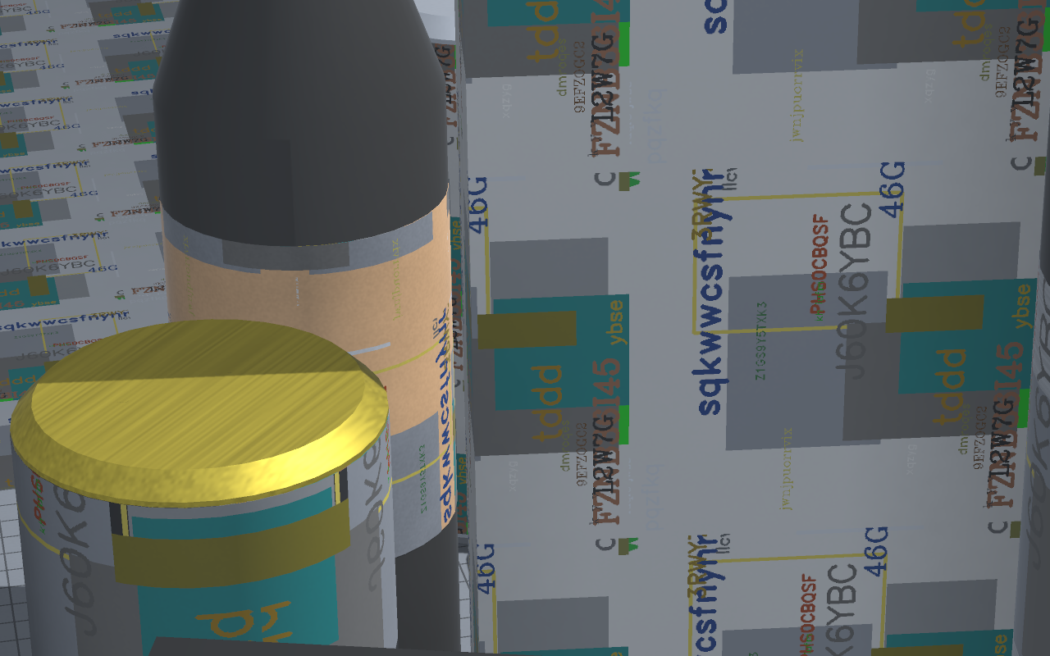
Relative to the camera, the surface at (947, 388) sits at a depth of 55 centimetres.
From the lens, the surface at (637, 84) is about 52 centimetres away.
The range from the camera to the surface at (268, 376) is 52 centimetres.
